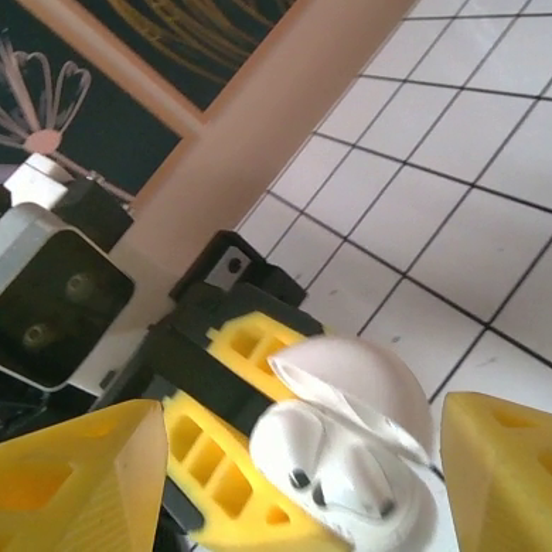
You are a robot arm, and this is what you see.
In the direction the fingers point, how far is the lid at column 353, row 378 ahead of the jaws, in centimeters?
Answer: Estimated 2.7 centimeters.
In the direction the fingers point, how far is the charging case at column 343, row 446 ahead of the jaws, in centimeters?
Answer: Estimated 2.1 centimeters.
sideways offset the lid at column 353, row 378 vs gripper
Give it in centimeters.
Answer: Probably 1.2 centimeters right.
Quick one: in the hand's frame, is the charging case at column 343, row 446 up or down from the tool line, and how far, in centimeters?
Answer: Move the gripper 3.0 centimeters down.
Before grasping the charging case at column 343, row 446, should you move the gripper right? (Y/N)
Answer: Y
